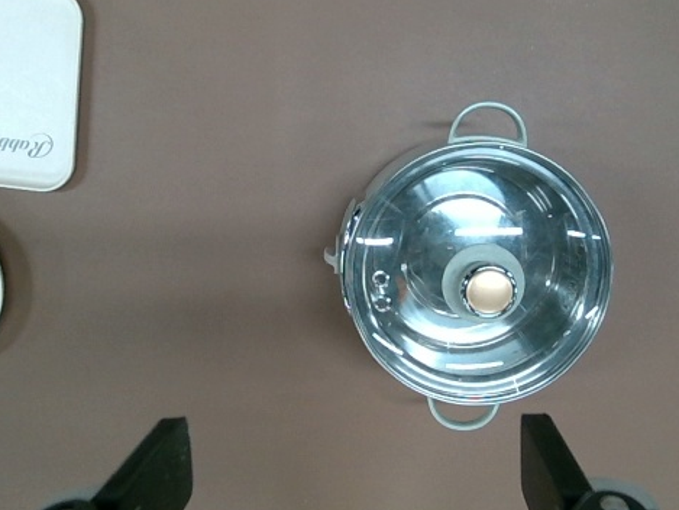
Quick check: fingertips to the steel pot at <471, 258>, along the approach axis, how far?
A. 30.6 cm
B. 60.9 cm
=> A
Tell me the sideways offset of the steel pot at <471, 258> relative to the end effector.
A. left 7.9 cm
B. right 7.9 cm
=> B
